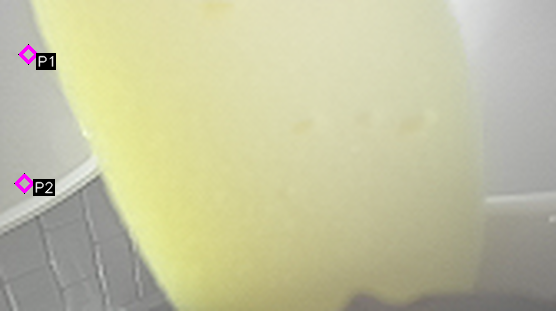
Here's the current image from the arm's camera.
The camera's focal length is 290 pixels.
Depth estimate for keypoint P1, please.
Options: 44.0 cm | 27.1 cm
27.1 cm
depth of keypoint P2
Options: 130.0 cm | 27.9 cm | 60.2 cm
27.9 cm
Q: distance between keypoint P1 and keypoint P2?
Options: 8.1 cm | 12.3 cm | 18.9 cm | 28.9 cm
12.3 cm
